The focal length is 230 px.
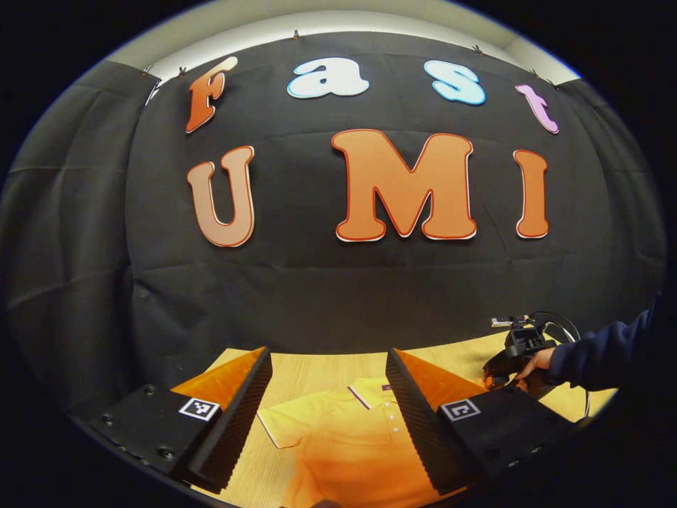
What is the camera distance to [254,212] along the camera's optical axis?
56.6 centimetres

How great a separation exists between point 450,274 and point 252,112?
78.2 centimetres

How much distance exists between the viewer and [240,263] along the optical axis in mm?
594

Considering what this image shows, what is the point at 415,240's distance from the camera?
535 mm

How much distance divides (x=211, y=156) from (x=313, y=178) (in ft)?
1.165

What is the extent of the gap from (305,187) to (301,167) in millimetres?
63

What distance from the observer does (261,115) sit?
0.524 metres

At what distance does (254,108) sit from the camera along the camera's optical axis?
1.703 feet

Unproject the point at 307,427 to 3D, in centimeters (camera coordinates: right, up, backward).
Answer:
(-4.9, -35.2, -28.5)

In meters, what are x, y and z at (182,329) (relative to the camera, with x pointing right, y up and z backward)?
(-0.579, -0.321, -0.649)

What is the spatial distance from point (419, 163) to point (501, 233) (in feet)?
0.984

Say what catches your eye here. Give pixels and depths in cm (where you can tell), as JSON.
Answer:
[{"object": "black cloth wall", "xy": [330, 282], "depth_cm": 57.5}, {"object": "dark sleeve", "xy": [597, 352]}, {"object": "shirt", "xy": [336, 437]}]

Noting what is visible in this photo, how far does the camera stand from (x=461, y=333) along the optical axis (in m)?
0.564

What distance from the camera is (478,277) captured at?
1.731ft

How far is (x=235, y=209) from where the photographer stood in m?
0.570
